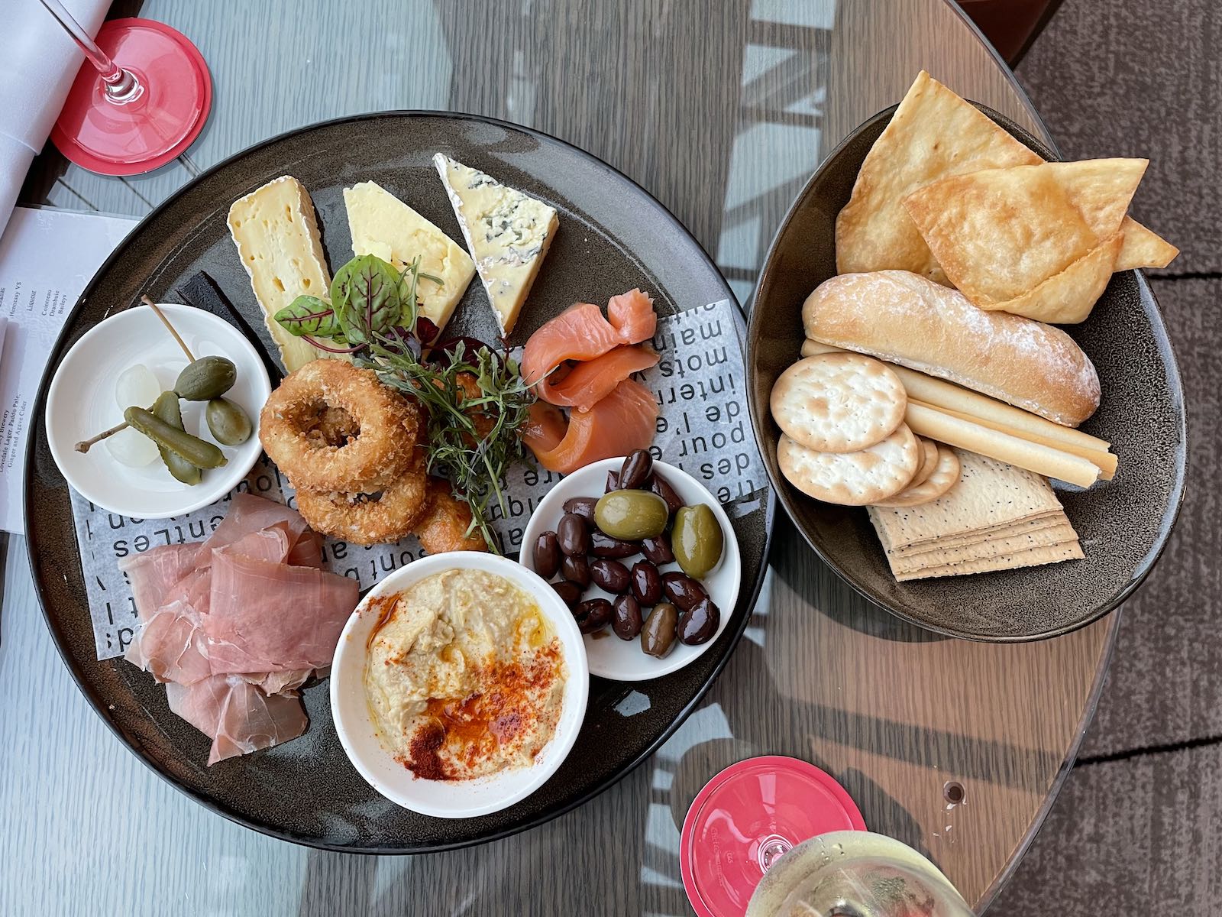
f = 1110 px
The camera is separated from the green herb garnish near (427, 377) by 45.9 centimetres.
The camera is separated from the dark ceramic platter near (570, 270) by 49.9 centimetres.
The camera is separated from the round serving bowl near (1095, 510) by 44.7 centimetres.
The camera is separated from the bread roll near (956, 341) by 43.4 centimetres.
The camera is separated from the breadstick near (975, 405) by 44.6 centimetres.
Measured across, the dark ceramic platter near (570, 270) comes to 32.6 centimetres.
